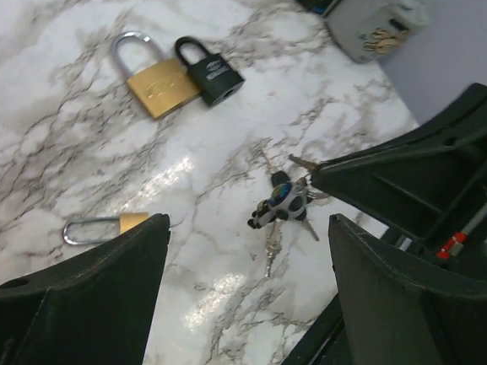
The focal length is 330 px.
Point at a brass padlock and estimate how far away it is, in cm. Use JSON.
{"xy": [163, 88], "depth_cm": 36.1}
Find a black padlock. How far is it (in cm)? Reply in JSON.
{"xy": [218, 80], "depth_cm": 38.6}
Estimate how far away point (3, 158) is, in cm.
28.8
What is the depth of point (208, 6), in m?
0.44
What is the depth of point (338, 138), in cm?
49.1
